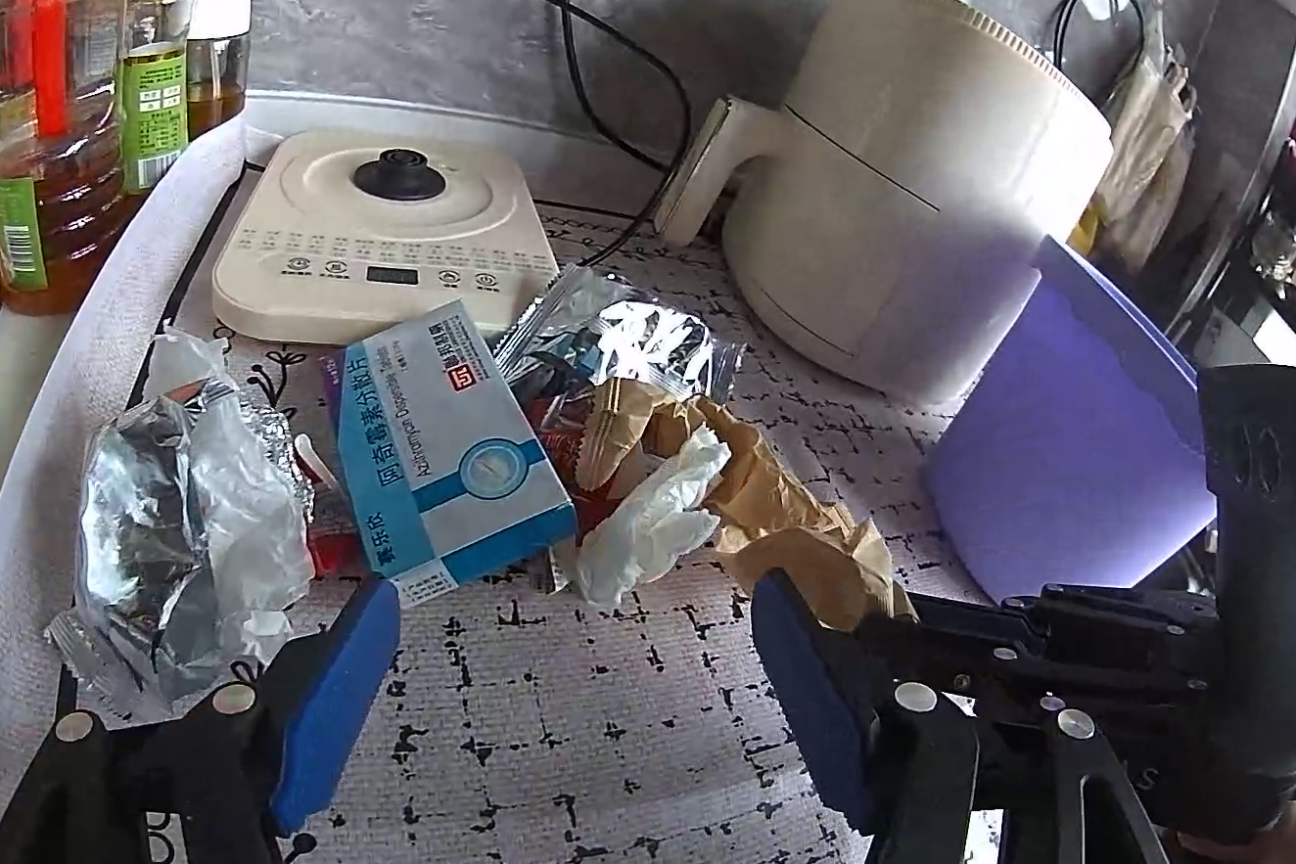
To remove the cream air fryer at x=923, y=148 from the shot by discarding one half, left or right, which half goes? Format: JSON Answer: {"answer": "right"}
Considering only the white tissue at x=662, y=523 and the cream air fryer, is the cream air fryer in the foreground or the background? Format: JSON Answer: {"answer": "the background"}
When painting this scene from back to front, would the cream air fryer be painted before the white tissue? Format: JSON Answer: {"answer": "yes"}
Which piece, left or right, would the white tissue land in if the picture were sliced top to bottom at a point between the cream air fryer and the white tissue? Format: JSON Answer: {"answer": "left"}
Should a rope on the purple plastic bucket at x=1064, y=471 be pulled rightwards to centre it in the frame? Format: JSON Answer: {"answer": "no"}
